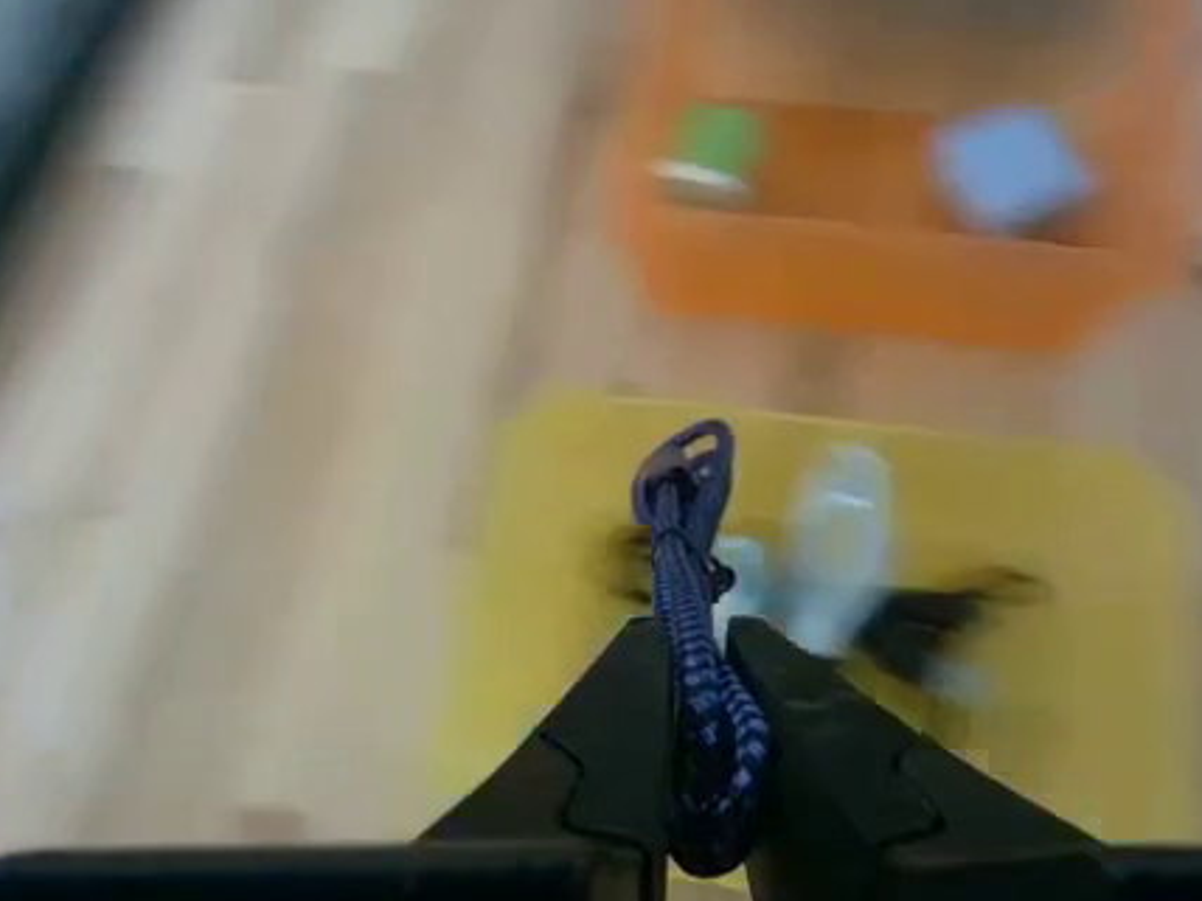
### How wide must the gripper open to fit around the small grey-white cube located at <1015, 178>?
~4.5 centimeters.

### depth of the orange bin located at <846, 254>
~29.7 centimeters.

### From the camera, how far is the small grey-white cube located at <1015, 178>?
~33.1 centimeters.

